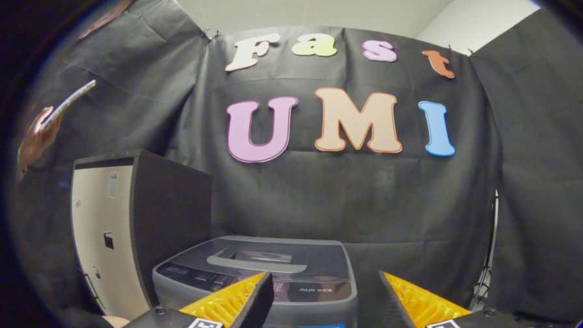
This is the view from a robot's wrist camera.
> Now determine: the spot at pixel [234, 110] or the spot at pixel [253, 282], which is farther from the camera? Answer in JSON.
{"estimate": "spot at pixel [234, 110]"}
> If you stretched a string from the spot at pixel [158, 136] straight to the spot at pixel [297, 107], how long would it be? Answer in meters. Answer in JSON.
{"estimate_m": 0.618}
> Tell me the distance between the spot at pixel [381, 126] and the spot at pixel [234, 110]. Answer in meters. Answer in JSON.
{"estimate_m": 0.606}
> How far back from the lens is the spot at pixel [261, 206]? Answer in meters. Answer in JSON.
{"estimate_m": 0.775}
